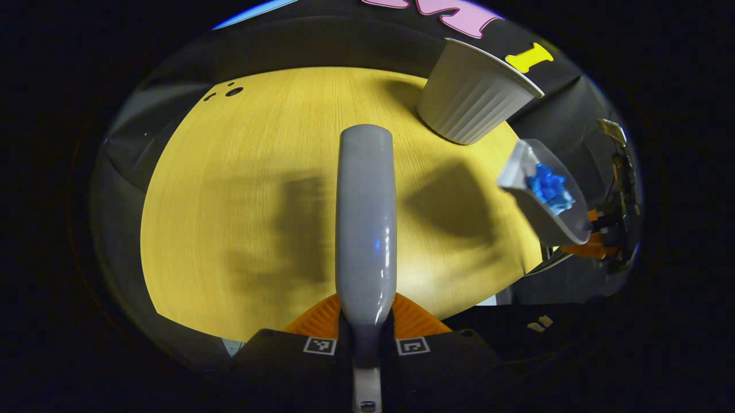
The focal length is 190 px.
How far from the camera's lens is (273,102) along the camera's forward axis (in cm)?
29.0

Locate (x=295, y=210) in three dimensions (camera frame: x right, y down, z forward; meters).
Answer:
(-0.093, 0.000, 0.228)

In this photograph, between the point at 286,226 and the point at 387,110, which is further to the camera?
the point at 387,110

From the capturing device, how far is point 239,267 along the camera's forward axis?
189mm

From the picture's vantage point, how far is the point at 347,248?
10.2 cm

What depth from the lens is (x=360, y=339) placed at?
3.47 inches

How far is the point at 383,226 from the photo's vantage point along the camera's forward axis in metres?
0.106

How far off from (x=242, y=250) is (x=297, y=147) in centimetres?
19.2

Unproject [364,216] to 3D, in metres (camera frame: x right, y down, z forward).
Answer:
(-0.001, 0.004, 0.106)

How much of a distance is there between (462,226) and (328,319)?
0.841 feet

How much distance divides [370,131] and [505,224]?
13.43 inches

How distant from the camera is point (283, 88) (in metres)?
0.309

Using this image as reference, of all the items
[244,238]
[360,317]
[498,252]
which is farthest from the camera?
[498,252]

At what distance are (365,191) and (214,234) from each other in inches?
9.30

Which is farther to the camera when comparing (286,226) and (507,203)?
(507,203)

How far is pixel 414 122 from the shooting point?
0.329 m

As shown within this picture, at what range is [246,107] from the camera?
275mm
